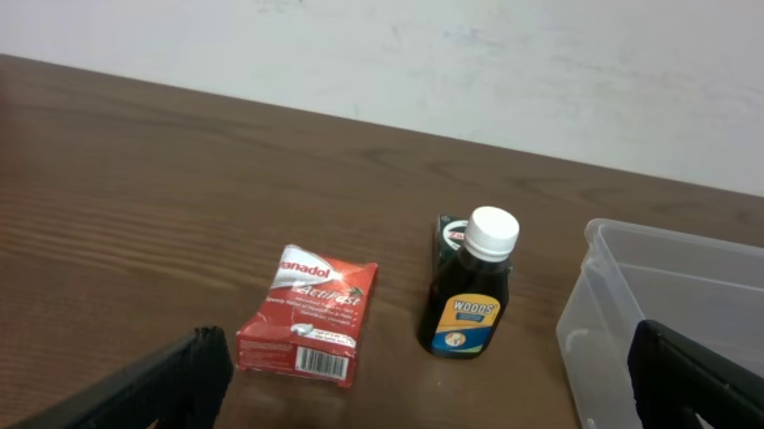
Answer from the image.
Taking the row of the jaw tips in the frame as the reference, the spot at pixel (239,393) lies below it.
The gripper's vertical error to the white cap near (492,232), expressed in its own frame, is 54 mm down.
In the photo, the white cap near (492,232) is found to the right of the gripper.
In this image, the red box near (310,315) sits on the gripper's left.
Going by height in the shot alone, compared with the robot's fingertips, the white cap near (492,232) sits higher.
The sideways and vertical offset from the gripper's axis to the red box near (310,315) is 65 mm left and 105 mm down.
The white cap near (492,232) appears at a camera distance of 244 mm.
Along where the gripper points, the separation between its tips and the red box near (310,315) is 127 mm.
